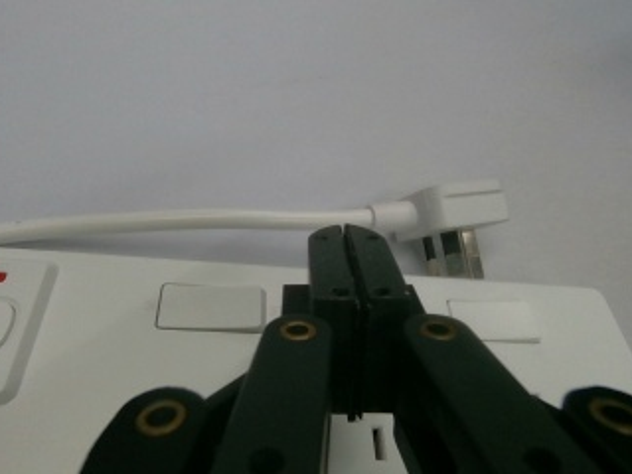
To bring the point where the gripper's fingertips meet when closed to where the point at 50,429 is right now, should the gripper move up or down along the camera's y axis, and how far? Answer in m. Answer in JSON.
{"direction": "down", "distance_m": 0.036}

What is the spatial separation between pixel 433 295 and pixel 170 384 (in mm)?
83

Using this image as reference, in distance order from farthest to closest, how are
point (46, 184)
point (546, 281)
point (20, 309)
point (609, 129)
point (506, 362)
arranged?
point (609, 129) → point (546, 281) → point (46, 184) → point (506, 362) → point (20, 309)

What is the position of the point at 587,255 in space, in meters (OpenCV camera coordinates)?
(0.124, 0.009, 0.201)

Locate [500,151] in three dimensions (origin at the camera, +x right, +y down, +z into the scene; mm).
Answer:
(99, -46, 233)

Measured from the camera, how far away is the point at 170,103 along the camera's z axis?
0.660ft

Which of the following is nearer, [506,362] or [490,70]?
[506,362]

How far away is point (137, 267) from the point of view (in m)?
0.122

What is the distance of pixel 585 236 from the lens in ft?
0.683

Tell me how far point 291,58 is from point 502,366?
22.0 centimetres

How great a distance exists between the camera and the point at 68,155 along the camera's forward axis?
0.561 ft

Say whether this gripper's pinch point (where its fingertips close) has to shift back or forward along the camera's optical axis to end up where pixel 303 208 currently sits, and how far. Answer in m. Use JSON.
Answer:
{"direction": "forward", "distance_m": 0.067}

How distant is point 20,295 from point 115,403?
0.127 feet

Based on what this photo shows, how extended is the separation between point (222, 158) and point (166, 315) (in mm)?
92

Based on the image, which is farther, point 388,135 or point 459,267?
point 388,135

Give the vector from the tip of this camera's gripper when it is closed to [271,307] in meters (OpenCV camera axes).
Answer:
(-0.018, 0.013, 0.010)

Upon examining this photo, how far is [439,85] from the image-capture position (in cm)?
25.9

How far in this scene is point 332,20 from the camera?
27.7 cm

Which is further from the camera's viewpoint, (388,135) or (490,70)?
(490,70)

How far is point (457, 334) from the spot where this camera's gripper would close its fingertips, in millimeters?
47

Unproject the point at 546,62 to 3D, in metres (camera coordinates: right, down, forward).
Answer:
(0.161, -0.123, 0.305)

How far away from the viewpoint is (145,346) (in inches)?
4.31

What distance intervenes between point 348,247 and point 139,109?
0.477 ft

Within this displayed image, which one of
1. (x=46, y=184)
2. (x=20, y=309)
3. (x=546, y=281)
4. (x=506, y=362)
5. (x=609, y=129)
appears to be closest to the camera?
(x=20, y=309)

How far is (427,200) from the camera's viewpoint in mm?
155

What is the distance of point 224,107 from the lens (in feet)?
0.680

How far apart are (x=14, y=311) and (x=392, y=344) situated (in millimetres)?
94
